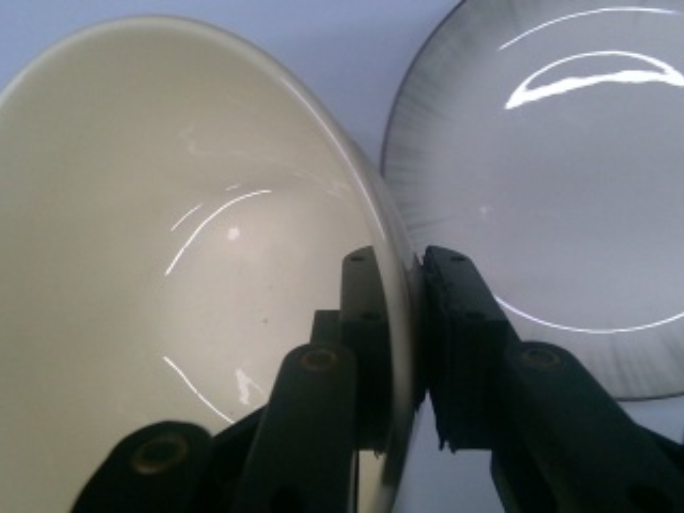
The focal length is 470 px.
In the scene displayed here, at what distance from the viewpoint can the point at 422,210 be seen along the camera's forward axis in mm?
217

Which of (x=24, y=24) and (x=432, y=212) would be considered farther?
(x=24, y=24)

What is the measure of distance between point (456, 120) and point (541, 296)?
9.0 cm

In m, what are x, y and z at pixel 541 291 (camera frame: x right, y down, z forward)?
(0.091, 0.016, 0.207)

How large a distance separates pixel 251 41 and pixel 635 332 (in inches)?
9.58

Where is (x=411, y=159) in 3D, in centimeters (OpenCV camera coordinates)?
(3.2, -4.5, 21.4)

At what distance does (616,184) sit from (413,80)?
0.337ft

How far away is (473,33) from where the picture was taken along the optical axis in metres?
0.216

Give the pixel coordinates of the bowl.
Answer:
(159, 278)

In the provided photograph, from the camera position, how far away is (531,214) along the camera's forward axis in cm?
20.9

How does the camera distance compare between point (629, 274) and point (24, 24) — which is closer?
point (629, 274)

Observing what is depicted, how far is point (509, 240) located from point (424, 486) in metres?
0.132

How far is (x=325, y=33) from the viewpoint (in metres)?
0.245

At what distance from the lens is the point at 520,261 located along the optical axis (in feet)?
0.690

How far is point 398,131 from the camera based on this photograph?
210 mm

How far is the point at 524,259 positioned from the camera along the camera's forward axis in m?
0.210

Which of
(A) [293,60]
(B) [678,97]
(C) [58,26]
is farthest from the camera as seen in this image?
(C) [58,26]

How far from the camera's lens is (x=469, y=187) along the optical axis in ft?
0.707
